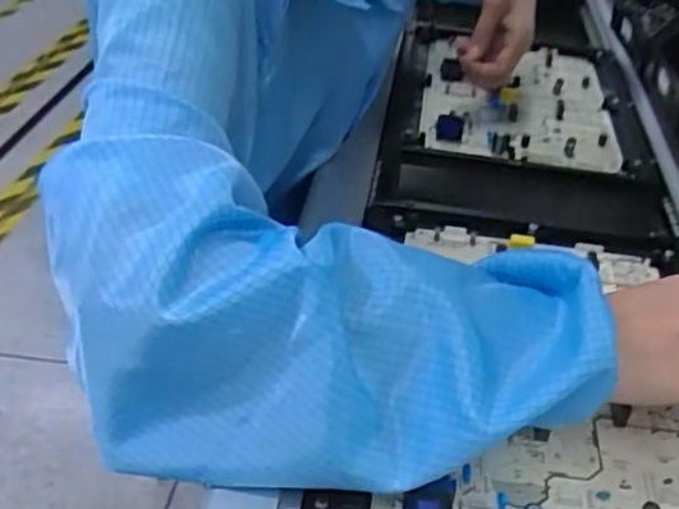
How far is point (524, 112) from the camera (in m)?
0.80
